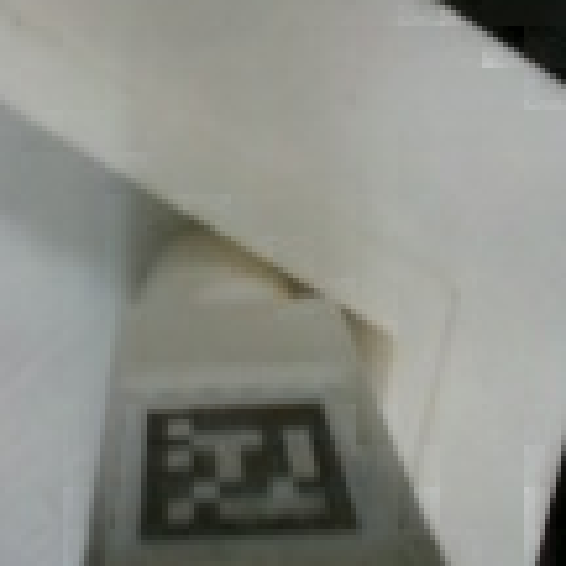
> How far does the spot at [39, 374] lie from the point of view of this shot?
I'd estimate 5.6 in.
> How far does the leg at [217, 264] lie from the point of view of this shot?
I'd estimate 4.9 in.
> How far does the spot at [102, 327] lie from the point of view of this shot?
I'd estimate 5.6 in.
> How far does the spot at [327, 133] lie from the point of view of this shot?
I'd estimate 4.7 in.
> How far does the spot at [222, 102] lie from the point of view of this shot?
I'd estimate 4.6 in.
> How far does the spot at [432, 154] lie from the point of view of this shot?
I'd estimate 4.8 in.
